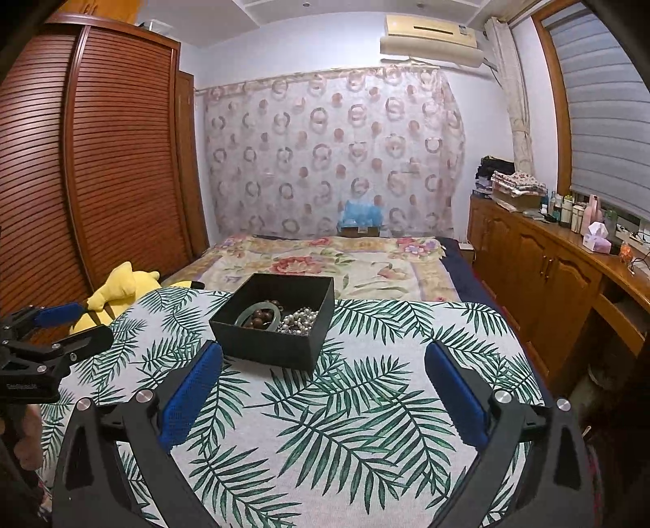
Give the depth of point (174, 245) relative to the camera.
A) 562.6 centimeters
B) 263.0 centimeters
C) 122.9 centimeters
C) 122.9 centimeters
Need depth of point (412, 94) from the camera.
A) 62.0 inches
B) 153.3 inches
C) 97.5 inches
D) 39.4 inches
A) 62.0 inches
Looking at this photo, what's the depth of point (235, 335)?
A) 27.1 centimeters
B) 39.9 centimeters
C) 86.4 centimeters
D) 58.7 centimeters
A) 27.1 centimeters
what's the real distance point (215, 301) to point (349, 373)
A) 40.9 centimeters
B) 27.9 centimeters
B) 27.9 centimeters
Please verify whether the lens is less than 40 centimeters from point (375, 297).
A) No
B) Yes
A) No
